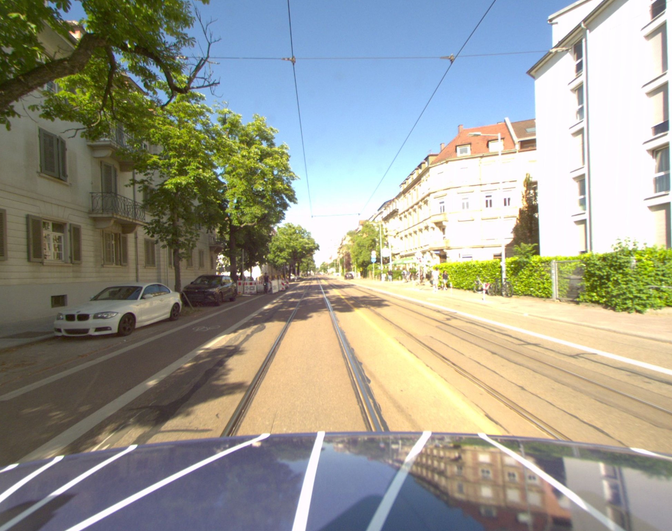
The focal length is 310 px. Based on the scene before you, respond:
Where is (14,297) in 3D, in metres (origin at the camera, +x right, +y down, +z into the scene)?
(-10.77, 1.07, 9.97)

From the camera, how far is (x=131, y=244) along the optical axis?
16847 mm

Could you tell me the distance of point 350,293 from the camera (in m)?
22.0

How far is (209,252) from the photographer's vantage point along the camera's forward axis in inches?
1121

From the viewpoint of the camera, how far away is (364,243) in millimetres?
62716

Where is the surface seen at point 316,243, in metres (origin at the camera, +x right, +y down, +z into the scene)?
(-4.35, -4.67, 67.22)

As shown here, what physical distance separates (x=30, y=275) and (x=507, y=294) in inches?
807

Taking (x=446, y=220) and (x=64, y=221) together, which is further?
(x=446, y=220)

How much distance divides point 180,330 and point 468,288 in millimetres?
18011

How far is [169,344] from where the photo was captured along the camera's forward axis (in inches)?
297

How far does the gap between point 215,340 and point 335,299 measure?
33.9 feet

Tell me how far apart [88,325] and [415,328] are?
27.3 feet

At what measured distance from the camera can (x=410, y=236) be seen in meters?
53.8

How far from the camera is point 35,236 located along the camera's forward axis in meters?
10.8

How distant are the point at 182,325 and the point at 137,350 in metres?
3.76

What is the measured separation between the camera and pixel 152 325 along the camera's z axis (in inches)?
363

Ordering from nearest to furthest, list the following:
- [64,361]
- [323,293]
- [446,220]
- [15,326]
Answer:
[64,361]
[15,326]
[323,293]
[446,220]

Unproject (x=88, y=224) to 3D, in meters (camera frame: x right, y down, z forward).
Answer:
(-11.13, -1.84, 13.63)

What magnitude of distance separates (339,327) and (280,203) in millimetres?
17660

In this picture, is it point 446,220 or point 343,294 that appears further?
point 446,220

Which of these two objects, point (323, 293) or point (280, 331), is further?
point (323, 293)

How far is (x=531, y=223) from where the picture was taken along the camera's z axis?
3387cm

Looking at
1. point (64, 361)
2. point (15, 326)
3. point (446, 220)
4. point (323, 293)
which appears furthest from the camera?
point (446, 220)
